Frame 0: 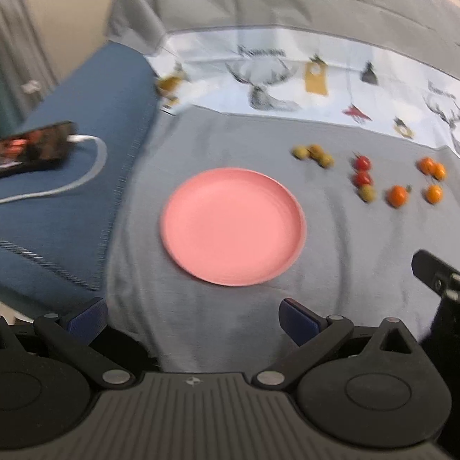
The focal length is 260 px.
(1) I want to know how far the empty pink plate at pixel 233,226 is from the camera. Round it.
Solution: 0.38 m
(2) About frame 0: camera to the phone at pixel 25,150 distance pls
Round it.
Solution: 0.27 m
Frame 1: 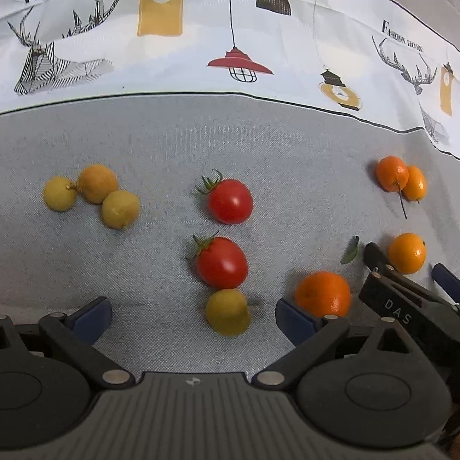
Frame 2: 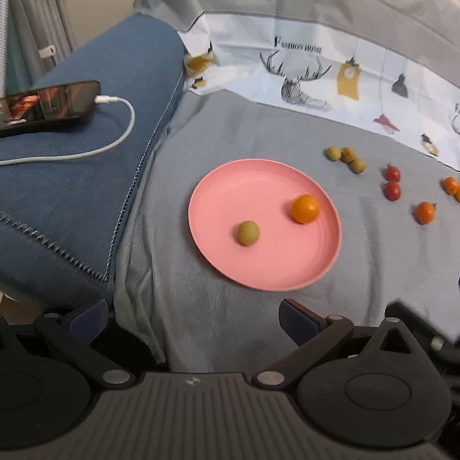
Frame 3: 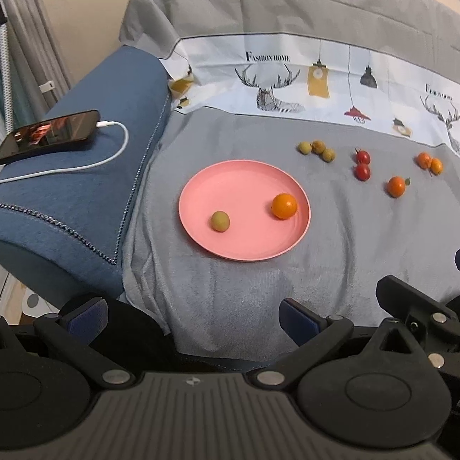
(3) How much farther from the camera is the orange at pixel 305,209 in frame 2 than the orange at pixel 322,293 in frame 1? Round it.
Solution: 0.17 m
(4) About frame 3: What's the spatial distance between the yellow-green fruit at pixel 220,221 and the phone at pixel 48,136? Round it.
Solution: 0.27 m
